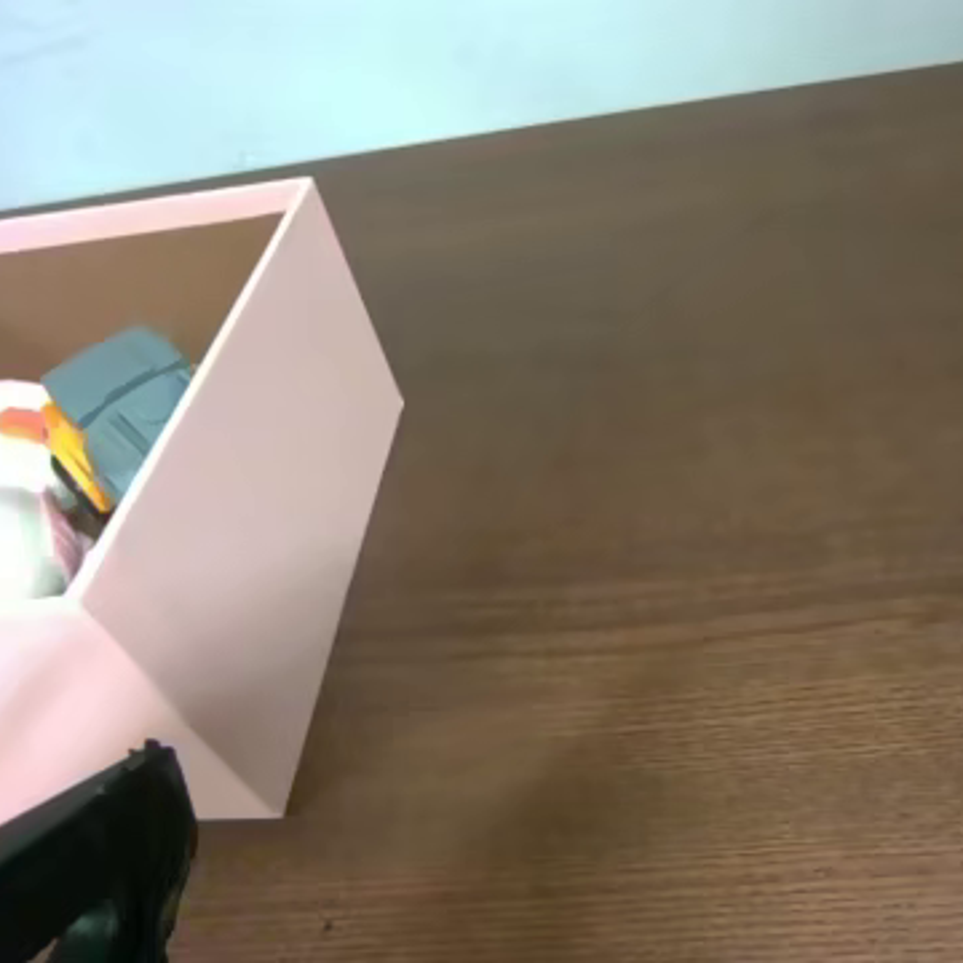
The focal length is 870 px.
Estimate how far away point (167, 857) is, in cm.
9.0
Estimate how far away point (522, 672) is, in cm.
27.0
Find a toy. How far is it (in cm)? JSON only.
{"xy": [116, 389], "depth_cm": 27.6}
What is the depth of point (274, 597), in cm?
25.1
